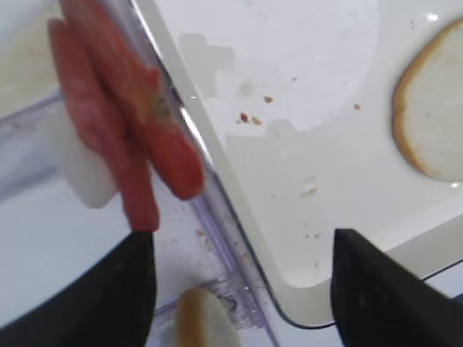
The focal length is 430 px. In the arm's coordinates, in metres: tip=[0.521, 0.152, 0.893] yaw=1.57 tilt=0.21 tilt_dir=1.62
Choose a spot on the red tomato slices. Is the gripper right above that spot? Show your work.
Red tomato slices: at (115, 137)
Where the gripper would land: (199, 145)
Offset right in the picture ≈ -0.036 m
Offset up in the picture ≈ 0.020 m
Picture right, in the arm's axes = (cos(yaw), sin(yaw)) = (cos(1.57), sin(1.57)) = (0.001, 1.000)
Picture up, in the arm's axes = (-sin(yaw), cos(yaw)) = (-1.000, 0.001)
Move = offset right · picture right + offset up · picture up = -0.036 · (0.001, 1.000) + 0.020 · (-1.000, 0.001) = (-0.020, -0.036) m
Target = tip + move = (0.521, 0.152) + (-0.020, -0.036) = (0.501, 0.116) m
Length of the move = √((-0.020)² + (-0.036)²) = 0.041 m
Lined up (within 0.02 m)? 0.041 ≥ 0.02, so no
